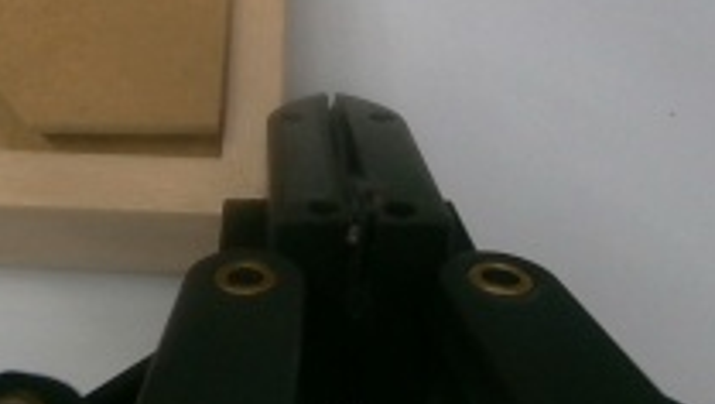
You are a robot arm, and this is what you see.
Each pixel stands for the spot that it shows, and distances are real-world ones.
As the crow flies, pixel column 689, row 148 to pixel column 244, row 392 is 12.6 centimeters.
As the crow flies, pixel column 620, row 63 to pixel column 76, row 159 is 11.6 centimeters.
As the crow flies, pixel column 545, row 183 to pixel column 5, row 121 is 10.1 centimeters.
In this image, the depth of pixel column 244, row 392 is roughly 5.9 centimeters.
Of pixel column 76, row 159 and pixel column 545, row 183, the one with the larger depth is pixel column 545, row 183.
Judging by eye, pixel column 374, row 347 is 8.2 centimeters from the camera.
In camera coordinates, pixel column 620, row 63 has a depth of 16.6 centimeters.
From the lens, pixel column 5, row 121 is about 9.5 centimeters away.
